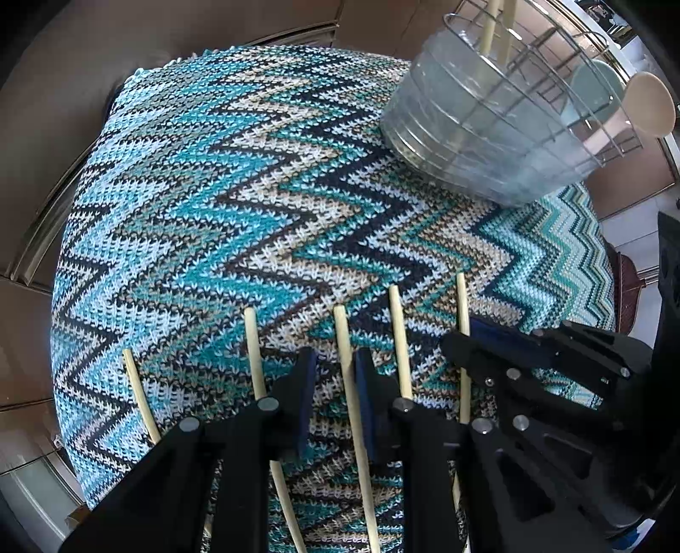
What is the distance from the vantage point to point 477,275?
5.85 inches

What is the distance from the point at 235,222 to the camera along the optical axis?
124 mm

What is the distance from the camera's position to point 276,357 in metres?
0.117

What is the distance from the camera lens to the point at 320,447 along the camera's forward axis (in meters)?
0.113

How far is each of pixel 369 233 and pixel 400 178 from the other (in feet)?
0.152

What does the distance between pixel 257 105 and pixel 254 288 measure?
0.124 m

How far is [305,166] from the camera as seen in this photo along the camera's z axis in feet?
0.449

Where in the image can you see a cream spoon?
[650,101]

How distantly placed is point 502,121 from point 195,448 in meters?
0.178

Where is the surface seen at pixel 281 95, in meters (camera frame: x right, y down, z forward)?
(-0.039, -0.133, 0.144)

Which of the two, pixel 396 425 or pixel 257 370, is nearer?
pixel 396 425

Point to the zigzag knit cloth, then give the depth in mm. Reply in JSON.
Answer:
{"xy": [238, 204], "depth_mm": 126}

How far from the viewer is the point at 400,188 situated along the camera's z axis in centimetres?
14.7

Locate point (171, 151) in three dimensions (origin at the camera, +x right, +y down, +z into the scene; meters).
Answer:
(-0.103, -0.083, 0.122)

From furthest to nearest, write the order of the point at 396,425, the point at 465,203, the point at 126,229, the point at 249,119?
the point at 465,203 > the point at 249,119 > the point at 126,229 > the point at 396,425

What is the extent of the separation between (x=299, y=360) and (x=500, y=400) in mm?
91

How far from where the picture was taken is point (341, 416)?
4.64 inches

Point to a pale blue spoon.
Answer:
(595, 89)

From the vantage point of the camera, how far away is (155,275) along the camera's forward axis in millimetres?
110

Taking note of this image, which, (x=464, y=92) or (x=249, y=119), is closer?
(x=464, y=92)
